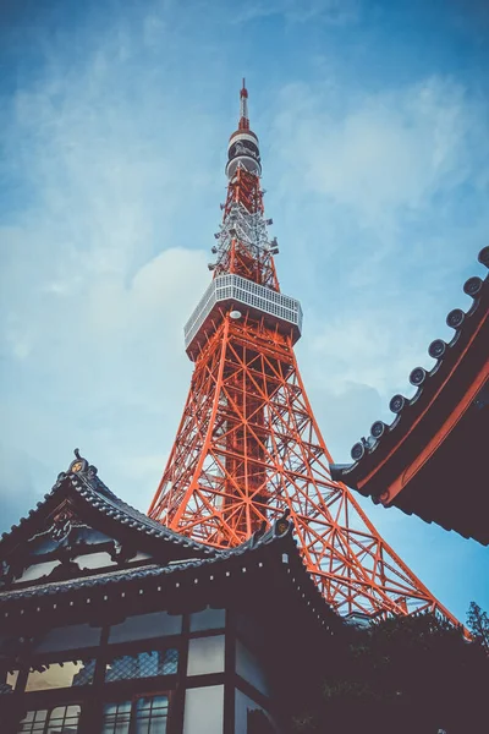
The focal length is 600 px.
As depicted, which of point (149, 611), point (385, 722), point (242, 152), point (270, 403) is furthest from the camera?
point (242, 152)

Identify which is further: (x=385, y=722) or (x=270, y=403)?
(x=270, y=403)

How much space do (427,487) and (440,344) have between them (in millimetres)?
1171

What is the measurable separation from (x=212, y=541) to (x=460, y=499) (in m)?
15.3

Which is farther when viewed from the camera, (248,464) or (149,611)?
(248,464)

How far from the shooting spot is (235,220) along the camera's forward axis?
110 ft

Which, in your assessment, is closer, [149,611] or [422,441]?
[422,441]

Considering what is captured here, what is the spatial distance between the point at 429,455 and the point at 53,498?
19.2 feet

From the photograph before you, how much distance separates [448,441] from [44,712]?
557 cm

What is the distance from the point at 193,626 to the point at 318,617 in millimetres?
1566

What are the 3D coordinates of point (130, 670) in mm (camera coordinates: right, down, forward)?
(-1243, 3304, 6520)

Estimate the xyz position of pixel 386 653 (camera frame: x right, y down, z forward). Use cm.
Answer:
(151, 304, 636)

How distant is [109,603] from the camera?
670 centimetres

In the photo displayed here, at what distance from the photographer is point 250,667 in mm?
6688

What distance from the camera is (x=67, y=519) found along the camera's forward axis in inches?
322

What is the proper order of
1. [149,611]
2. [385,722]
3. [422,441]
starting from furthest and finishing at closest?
1. [149,611]
2. [385,722]
3. [422,441]

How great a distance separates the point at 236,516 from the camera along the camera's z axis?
21188mm

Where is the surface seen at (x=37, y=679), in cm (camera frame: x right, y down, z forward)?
(-240, 362, 695)

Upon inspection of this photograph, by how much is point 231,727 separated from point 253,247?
96.5 feet

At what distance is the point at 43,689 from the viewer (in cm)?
680

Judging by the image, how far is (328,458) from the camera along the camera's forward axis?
968 inches

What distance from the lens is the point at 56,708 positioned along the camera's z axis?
665cm

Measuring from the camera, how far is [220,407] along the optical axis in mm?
25109
